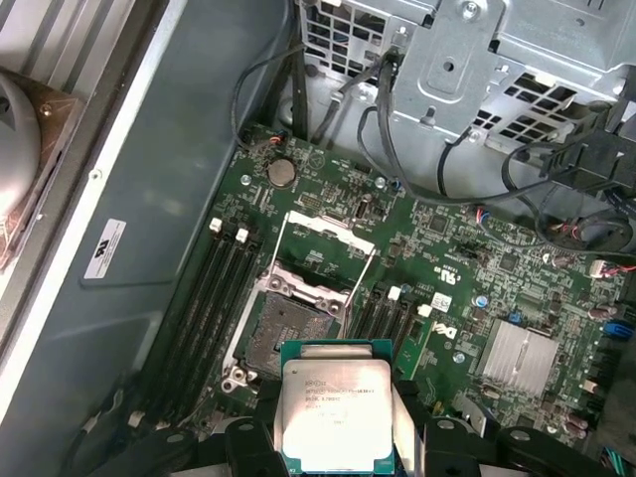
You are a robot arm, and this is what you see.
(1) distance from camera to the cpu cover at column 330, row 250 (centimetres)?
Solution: 29.4 cm, roughly.
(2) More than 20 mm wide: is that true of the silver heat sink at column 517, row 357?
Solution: yes
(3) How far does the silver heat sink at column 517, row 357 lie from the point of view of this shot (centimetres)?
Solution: Close to 27.7 cm.
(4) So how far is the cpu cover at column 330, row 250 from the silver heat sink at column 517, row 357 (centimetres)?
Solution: Approximately 15.2 cm.
